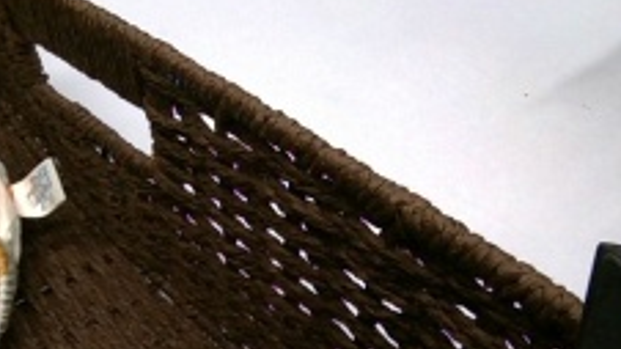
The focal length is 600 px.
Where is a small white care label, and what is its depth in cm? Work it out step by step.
Location: (39, 193)
Endpoints: (29, 174), (49, 214)
Size in pixels = sqrt((49 - 29)^2 + (214 - 174)^2) = 45 px
Physical size ≈ 2.0 cm
Distance from the camera = focal length * physical size / size in pixels = 600 * 2.0 / 45 = 26.7 cm
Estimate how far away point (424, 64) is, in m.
0.386
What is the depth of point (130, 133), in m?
0.332
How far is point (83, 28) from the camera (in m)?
0.186
